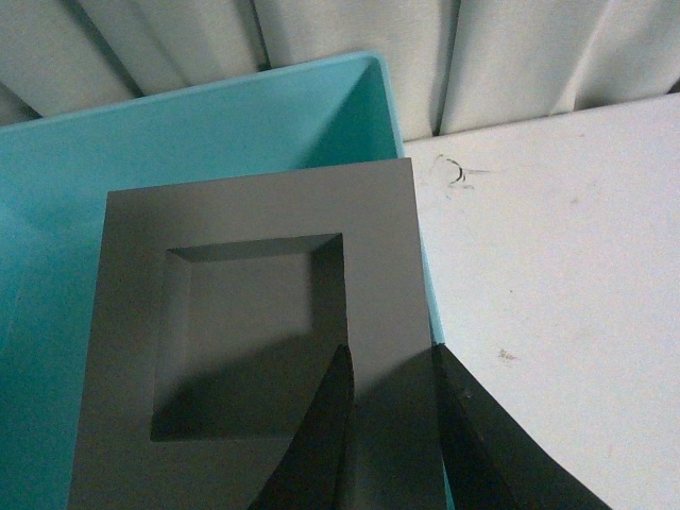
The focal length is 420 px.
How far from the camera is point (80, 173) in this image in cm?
29.7

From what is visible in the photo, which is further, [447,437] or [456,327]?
[456,327]

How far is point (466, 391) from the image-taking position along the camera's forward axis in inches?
3.16

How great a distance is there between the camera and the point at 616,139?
307 millimetres

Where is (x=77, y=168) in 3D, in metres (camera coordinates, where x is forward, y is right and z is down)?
(0.292, -0.184, -0.064)

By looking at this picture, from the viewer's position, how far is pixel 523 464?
63 mm

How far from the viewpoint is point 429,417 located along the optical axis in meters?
0.087

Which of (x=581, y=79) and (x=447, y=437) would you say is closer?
(x=447, y=437)

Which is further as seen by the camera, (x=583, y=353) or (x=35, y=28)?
(x=583, y=353)

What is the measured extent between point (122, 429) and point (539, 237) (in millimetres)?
270

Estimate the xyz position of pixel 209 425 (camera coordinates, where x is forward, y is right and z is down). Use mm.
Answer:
(104, -32, 41)

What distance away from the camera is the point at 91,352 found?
0.100 m

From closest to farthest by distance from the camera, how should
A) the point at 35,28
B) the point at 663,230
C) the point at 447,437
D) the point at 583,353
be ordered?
the point at 447,437, the point at 35,28, the point at 583,353, the point at 663,230

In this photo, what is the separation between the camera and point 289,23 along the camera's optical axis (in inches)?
8.84

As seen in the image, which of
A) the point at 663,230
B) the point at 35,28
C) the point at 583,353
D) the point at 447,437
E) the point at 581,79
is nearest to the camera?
the point at 447,437

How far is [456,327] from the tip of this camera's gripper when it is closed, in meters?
0.181

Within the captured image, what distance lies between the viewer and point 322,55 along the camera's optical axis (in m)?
0.248

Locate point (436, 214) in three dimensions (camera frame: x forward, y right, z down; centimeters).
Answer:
(30.4, 6.8, -3.3)

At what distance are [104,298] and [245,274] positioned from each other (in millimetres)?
35

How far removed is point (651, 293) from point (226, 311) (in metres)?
0.267

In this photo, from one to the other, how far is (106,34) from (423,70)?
18.5 centimetres

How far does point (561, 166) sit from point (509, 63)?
8.6 centimetres

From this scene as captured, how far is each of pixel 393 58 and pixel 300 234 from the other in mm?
201

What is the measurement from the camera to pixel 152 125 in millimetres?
266

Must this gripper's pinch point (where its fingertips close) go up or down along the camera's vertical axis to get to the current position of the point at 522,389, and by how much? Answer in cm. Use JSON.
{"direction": "down", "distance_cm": 5.4}

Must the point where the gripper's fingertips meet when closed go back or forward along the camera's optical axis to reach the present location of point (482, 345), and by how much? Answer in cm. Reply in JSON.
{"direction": "forward", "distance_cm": 16.0}

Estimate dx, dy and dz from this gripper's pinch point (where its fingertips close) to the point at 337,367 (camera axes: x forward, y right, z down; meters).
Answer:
(-0.011, -0.009, 0.000)
